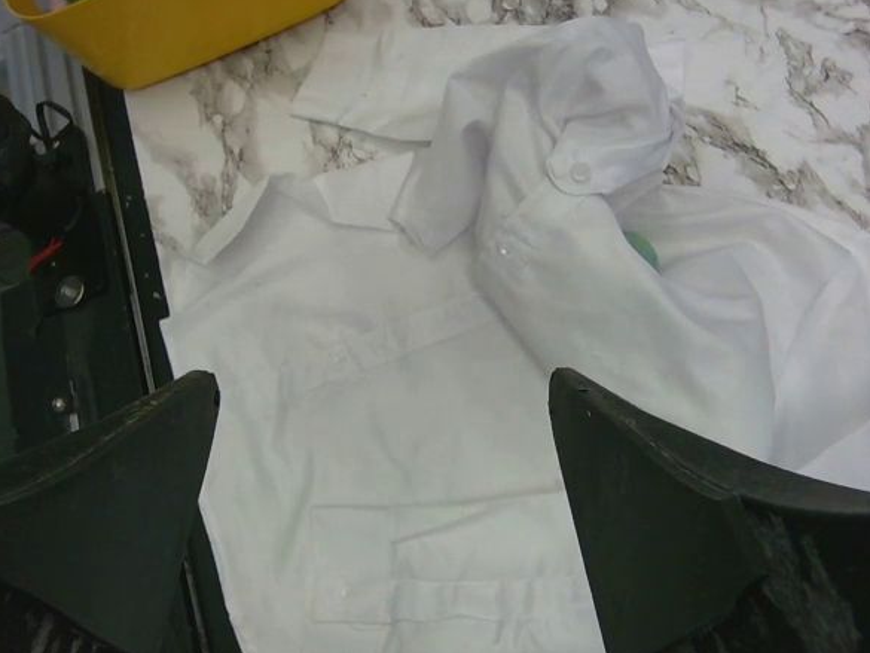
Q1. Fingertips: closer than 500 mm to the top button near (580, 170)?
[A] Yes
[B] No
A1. A

